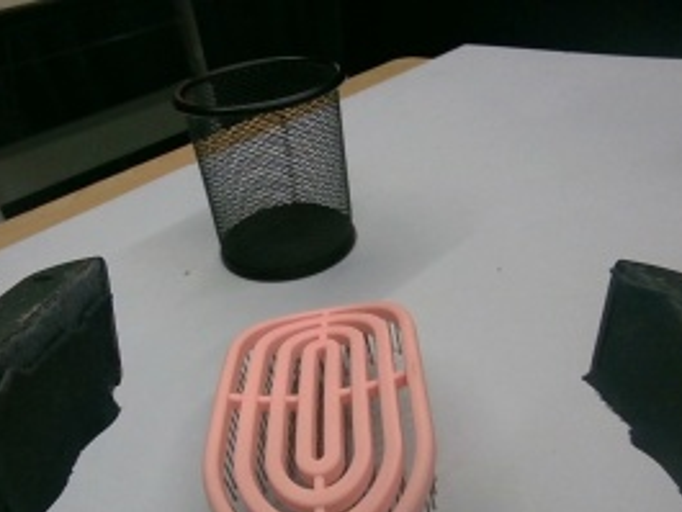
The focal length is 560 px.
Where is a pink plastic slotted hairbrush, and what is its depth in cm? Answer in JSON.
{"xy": [320, 448], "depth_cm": 17.8}
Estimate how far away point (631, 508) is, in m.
0.181
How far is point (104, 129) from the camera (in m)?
1.688
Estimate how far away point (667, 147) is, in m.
0.383
